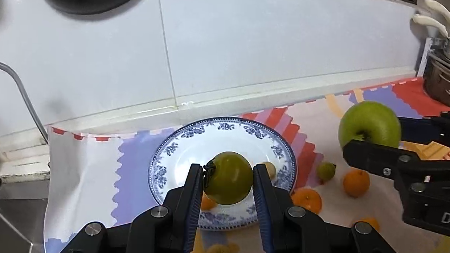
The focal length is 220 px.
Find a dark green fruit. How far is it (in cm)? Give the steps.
Location: (229, 172)
Edges: (227, 204), (229, 151)
Size in pixels = sqrt((229 - 227)^2 + (204 - 151)^2) = 53 px
Actual size ≈ 2.9 cm
Depth = focal length * actual size / size in pixels = 220 * 2.9 / 53 = 12.0 cm
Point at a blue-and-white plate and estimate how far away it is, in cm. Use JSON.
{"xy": [196, 142], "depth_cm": 36.5}
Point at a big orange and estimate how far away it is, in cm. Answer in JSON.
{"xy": [307, 198], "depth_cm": 23.2}
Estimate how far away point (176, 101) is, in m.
0.39
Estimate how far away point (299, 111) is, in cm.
42.4
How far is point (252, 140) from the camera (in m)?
0.36
